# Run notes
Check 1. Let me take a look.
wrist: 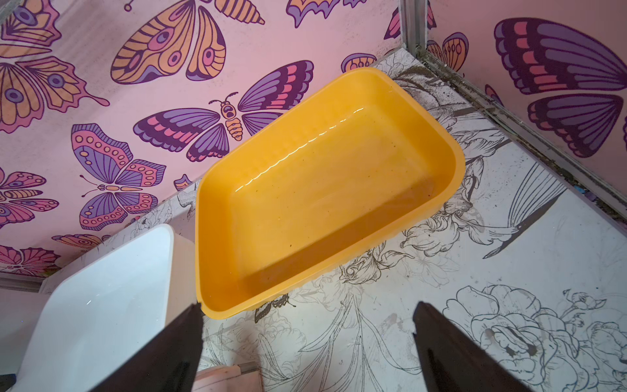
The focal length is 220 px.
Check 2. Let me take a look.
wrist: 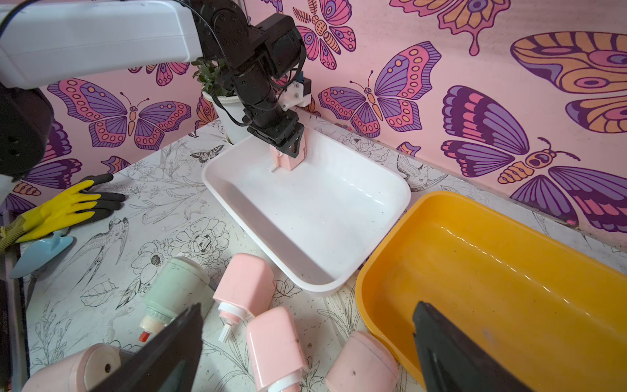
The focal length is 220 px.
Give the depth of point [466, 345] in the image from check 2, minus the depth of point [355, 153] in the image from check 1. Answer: -288 mm
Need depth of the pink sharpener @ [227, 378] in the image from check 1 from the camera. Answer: 232 mm
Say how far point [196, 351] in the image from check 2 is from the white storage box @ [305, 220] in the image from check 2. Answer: 343 mm
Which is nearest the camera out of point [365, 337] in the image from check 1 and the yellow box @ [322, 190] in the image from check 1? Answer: point [365, 337] in the image from check 1
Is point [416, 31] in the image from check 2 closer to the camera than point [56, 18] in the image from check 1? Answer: no
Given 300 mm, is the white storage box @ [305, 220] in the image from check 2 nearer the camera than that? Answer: no
